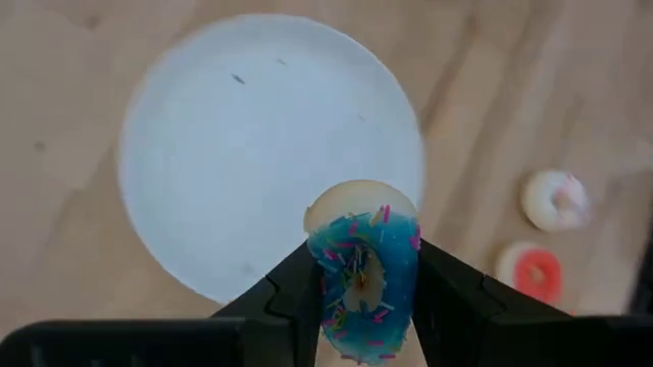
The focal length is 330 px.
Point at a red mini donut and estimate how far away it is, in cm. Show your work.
Position in the image: (529, 271)
Opposite edges: (502, 255), (560, 284)
Size in the image = √((560 - 502)² + (284 - 255)²) = 65 px
True size ≈ 4.7 cm
Distance = focal length × true size / size in the image = 330 × 4.7 / 65 = 23.9 cm
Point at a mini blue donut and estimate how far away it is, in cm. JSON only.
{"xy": [363, 246], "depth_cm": 8.7}
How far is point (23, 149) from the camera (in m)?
0.212
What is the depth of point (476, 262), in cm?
26.1
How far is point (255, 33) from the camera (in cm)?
23.0
